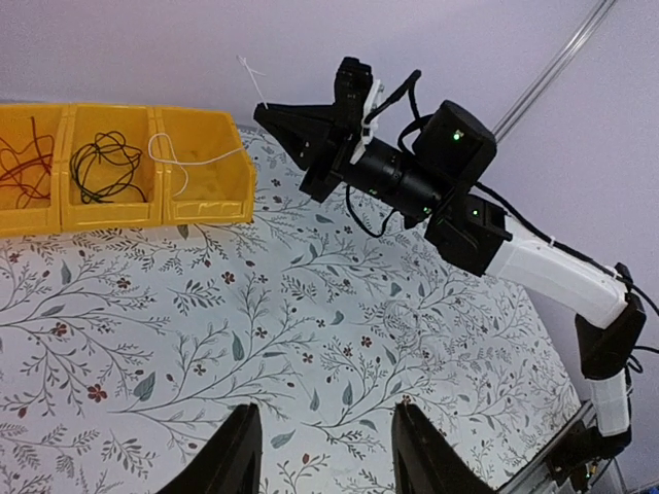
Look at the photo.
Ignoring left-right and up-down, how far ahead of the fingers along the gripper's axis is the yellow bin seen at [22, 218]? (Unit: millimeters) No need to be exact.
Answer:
197 mm.
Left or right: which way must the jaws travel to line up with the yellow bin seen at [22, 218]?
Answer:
Left.
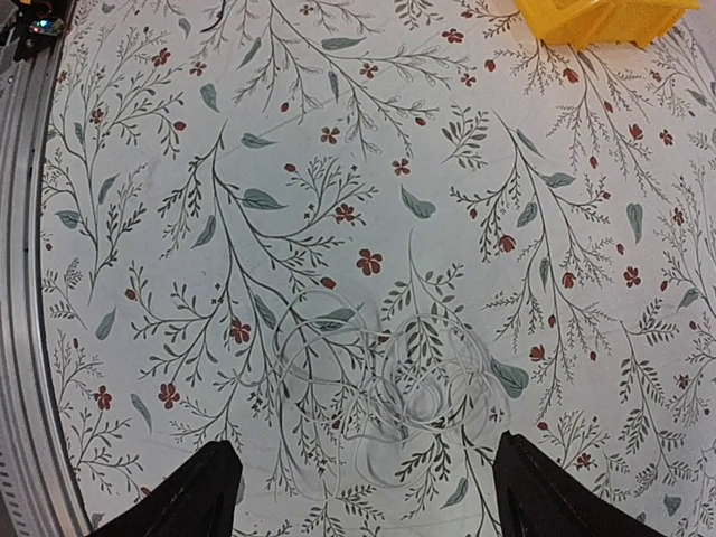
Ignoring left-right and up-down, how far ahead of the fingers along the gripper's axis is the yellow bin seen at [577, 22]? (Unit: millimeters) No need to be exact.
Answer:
216 mm.
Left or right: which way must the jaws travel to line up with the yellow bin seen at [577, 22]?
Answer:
Right.
